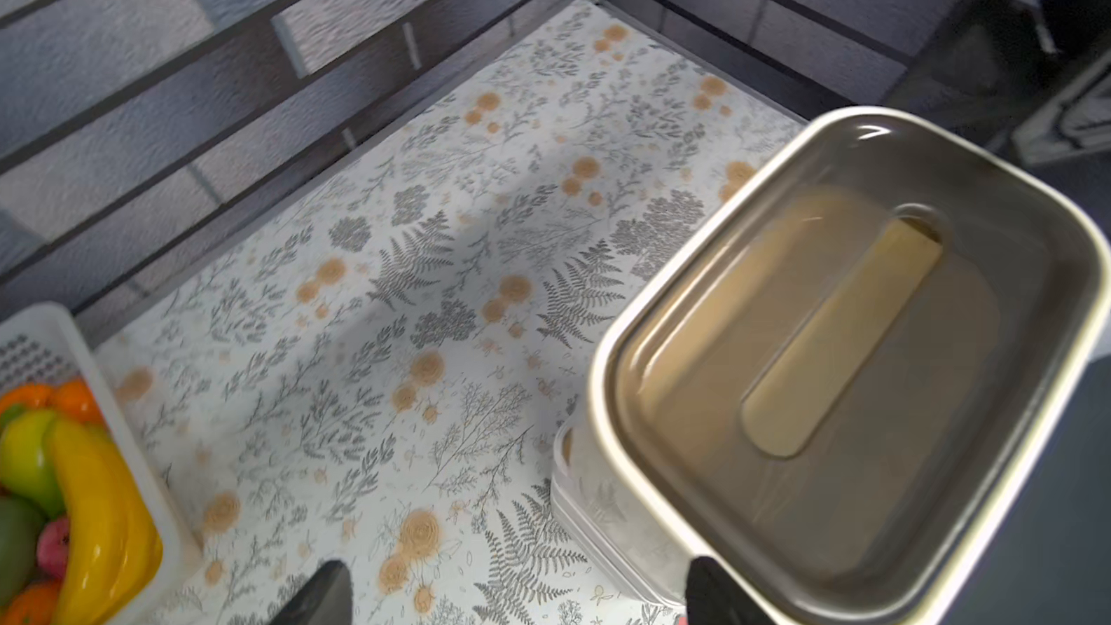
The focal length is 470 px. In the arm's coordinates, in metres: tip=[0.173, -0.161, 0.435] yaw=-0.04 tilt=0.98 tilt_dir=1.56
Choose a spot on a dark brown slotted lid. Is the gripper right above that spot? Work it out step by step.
Dark brown slotted lid: at (829, 377)
Where the gripper would land: (535, 592)
Gap right in the image ≈ 0.107 m
Gap up in the image ≈ 0.058 m
Image right, in the arm's axes = (cos(yaw), sin(yaw)) = (cos(-0.04), sin(-0.04)) = (0.999, -0.040)
Image up, in the arm's axes = (-sin(yaw), cos(yaw)) = (0.040, 0.999)
Move = gap right × image right + gap up × image up = 0.107 × (0.999, -0.040) + 0.058 × (0.040, 0.999) = (0.109, 0.054) m
New position = tip + move = (0.173, -0.161) + (0.109, 0.054) = (0.282, -0.107) m
Length of the move = √(0.109² + 0.054²) = 0.122 m
Lined up (within 0.02 m)? 0.122 ≥ 0.02, so no
